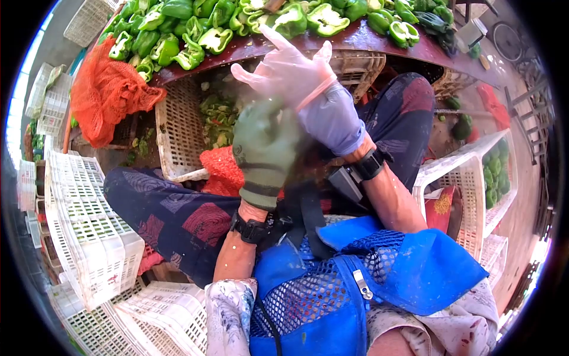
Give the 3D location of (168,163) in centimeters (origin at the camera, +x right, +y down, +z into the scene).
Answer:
(-32.0, -0.9, 43.7)

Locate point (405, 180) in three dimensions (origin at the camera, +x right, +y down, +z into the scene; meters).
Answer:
(0.231, 0.025, 0.288)

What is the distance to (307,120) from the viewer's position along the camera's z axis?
248 millimetres

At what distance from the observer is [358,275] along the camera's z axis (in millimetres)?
142

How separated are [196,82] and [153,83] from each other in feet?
1.210

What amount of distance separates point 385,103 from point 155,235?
51.0 centimetres

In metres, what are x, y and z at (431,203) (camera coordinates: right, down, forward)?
(0.503, 0.123, 0.458)

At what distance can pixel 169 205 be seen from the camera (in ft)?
0.880

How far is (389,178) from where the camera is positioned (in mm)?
244

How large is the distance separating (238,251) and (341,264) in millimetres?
146

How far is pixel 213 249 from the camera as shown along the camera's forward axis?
11.22 inches

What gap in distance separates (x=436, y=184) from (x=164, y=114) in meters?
1.069

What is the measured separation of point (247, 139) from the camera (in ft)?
0.697

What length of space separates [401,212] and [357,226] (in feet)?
0.253

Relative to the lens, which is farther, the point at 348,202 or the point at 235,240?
the point at 348,202

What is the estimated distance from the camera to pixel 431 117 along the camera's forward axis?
0.858 ft

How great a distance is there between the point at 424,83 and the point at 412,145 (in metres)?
0.133

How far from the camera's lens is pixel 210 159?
376 millimetres

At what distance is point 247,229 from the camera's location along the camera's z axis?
0.232 m
